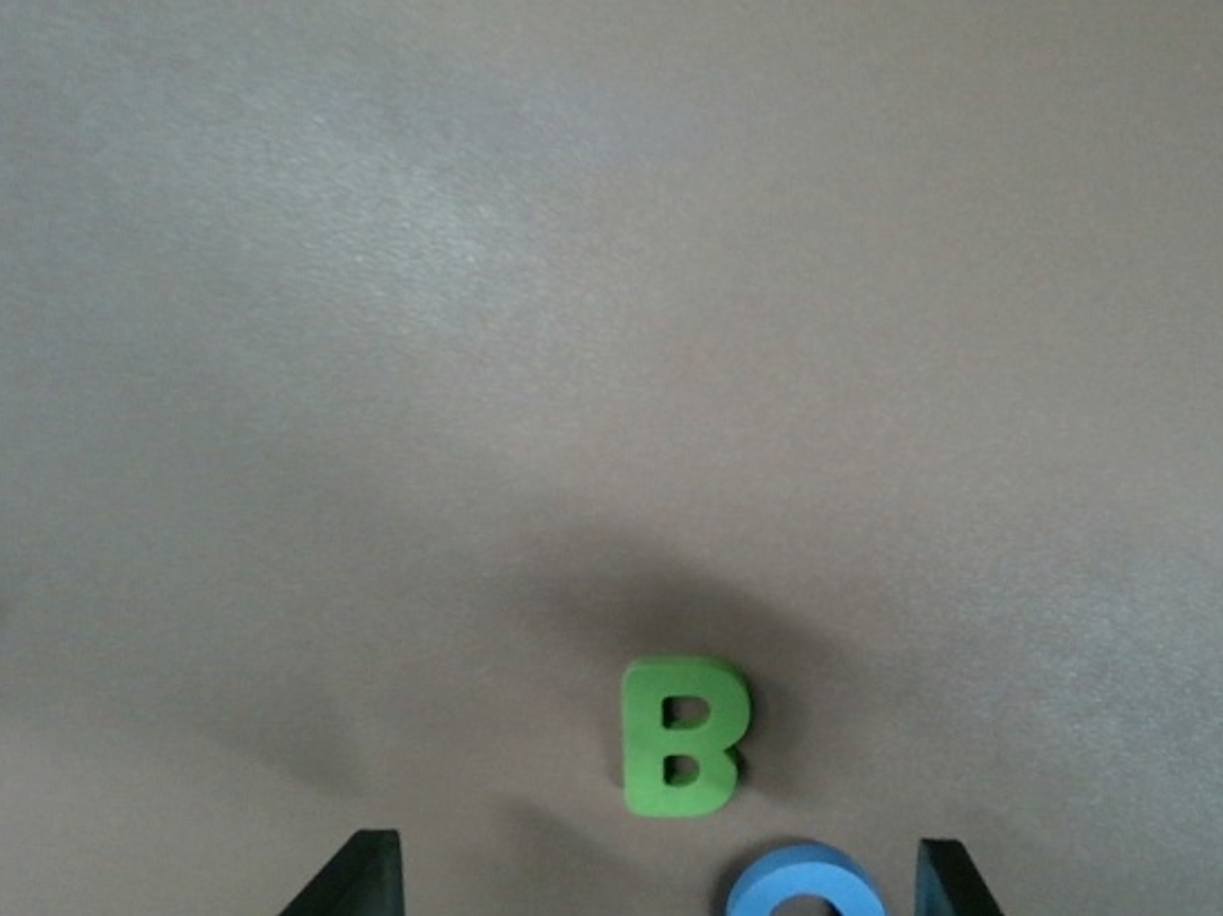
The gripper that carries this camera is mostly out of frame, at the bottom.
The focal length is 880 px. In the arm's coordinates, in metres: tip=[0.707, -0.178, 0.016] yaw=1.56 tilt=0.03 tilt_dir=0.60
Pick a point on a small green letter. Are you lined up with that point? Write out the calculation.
Small green letter: pixel (680, 770)
Going straight down, the gripper lands at: (664, 834)
Error right in the image ≈ 0.004 m
Error up in the image ≈ 0.015 m
Image right, in the arm's axes = (cos(yaw), sin(yaw)) = (cos(1.56), sin(1.56)) = (0.011, 1.000)
Image up, in the arm's axes = (-sin(yaw), cos(yaw)) = (-1.000, 0.011)
Move = error right * image right + error up * image up = 0.004 * (0.011, 1.000) + 0.015 * (-1.000, 0.011) = (-0.015, 0.004) m
Goal = tip + move = (0.707, -0.178) + (-0.015, 0.004) = (0.692, -0.174) m
Distance to move = sqrt((-0.015)^2 + 0.004^2) = 0.016 m
Lined up (within 0.02 m)? 0.016 < 0.02, so yes
